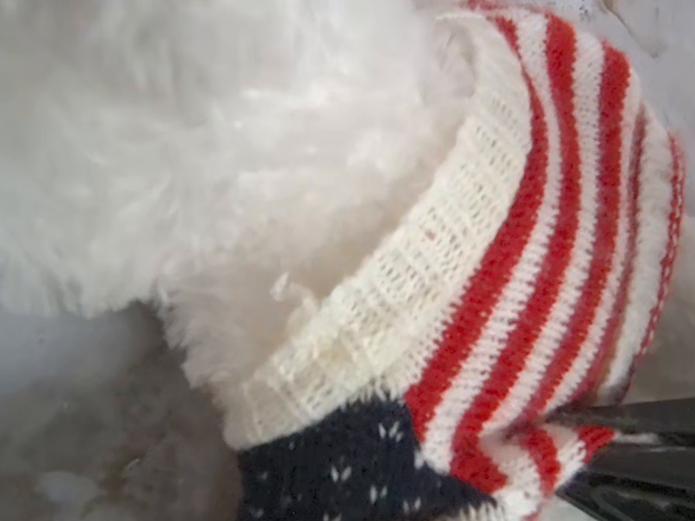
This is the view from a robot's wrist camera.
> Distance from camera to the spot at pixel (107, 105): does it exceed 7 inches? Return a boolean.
False
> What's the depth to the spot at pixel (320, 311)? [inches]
About 3.9 inches
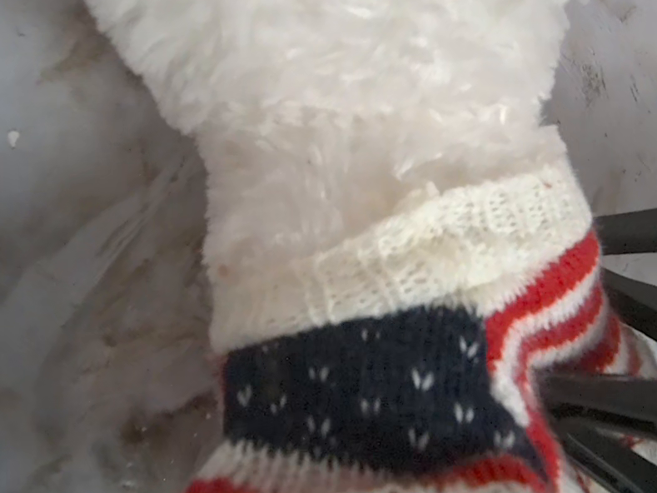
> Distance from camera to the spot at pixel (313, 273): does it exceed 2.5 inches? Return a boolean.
True
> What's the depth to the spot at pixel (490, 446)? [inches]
About 3.3 inches
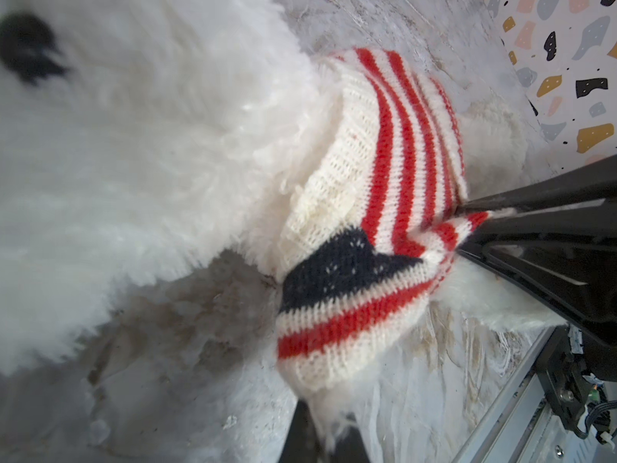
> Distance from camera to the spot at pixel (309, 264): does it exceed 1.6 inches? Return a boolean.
True
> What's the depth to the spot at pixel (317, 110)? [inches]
About 3.6 inches
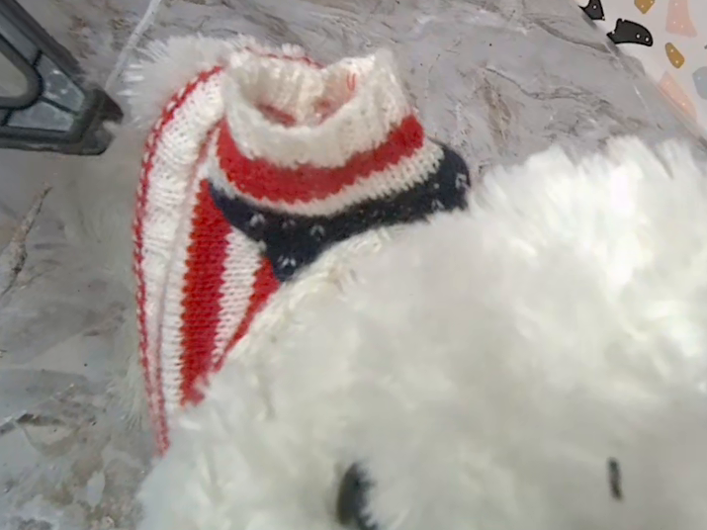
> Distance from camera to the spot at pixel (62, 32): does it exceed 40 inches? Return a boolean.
False
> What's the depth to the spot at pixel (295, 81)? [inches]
About 7.0 inches
